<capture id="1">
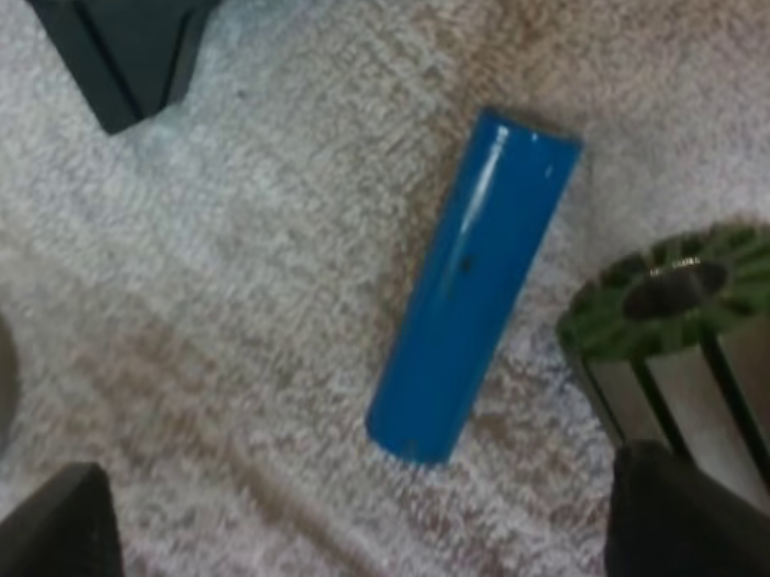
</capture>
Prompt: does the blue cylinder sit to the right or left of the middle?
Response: right

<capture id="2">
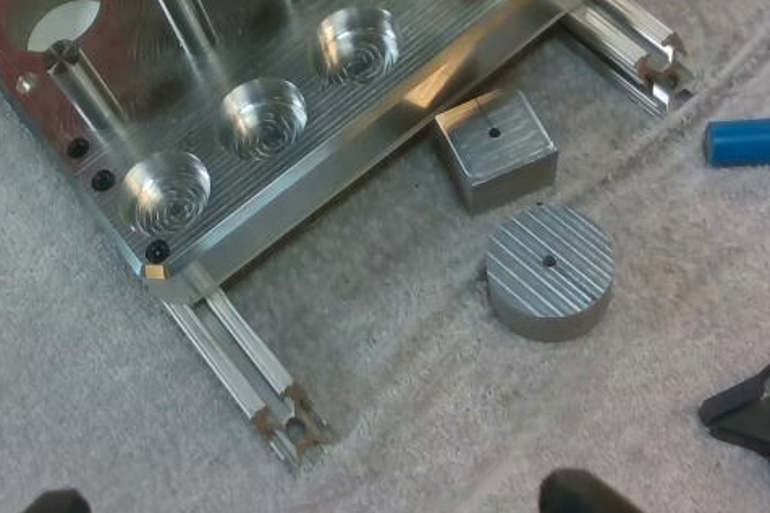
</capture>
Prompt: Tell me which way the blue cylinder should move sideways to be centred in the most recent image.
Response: left

